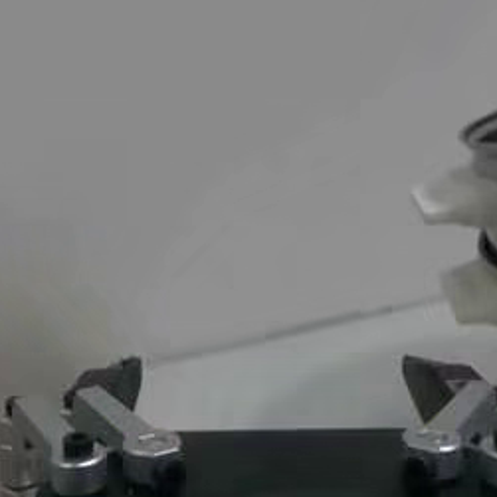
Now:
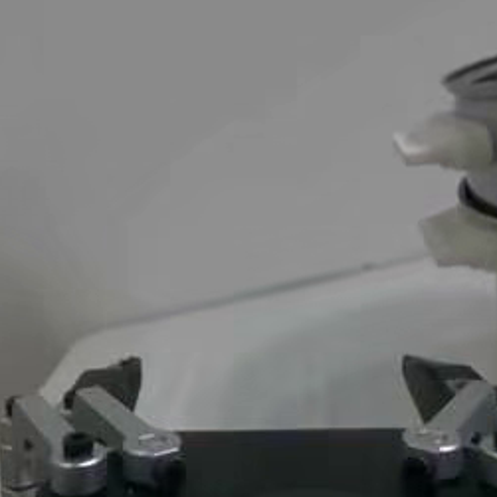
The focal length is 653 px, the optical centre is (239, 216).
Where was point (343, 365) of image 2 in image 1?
[366, 412]
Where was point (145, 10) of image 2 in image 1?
[163, 58]
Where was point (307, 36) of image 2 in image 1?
[323, 80]
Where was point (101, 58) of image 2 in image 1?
[121, 104]
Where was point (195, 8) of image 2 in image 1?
[211, 55]
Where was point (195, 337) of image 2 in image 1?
[216, 381]
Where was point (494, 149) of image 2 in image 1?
out of view
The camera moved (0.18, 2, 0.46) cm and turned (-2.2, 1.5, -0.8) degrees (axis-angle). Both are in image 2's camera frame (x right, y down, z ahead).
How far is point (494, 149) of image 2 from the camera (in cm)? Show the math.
Same point in image 1: out of view, so can't triangulate
Depth by eye ≈ 34.3 cm
